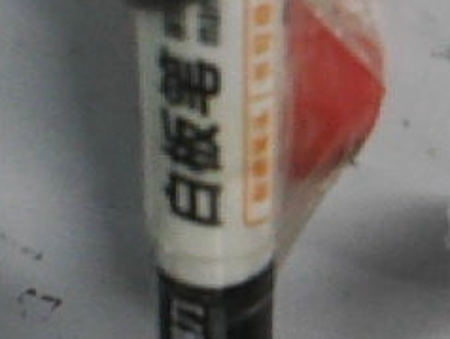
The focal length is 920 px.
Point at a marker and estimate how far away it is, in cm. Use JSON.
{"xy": [212, 55], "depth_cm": 9.0}
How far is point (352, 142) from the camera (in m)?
0.11
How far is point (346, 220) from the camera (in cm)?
13.3
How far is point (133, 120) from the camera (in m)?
0.13
